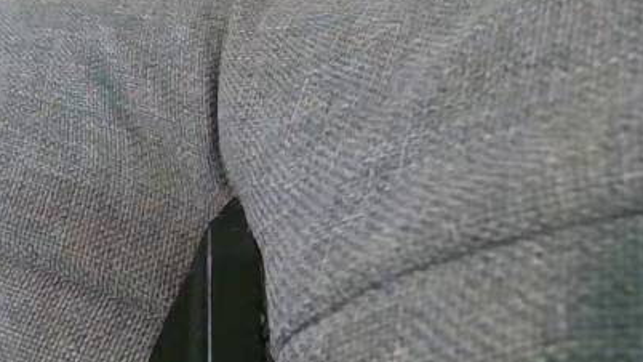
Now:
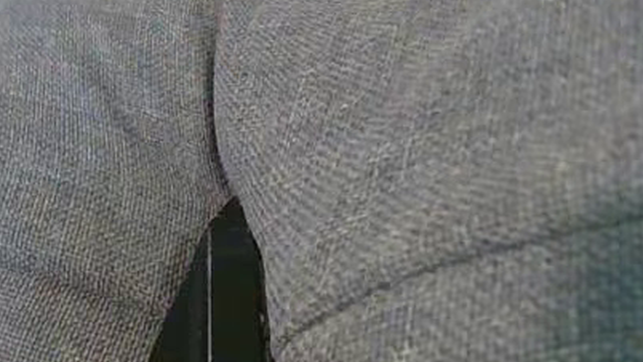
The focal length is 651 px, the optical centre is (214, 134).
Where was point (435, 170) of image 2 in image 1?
moved
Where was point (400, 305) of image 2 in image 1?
moved
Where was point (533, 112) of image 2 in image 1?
moved
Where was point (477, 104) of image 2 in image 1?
moved
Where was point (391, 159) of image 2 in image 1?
moved
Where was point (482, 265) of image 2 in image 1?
moved
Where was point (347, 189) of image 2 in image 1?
moved
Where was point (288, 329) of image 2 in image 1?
moved
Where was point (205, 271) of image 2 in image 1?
on the gripper
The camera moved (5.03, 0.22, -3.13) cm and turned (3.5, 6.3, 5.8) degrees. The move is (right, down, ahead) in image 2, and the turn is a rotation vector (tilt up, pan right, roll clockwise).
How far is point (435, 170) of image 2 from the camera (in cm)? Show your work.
In image 1: it moved, so can't triangulate
Depth by eye ≈ 6.6 cm
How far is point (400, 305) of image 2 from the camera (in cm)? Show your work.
In image 1: it moved, so can't triangulate
Depth by eye ≈ 6.2 cm
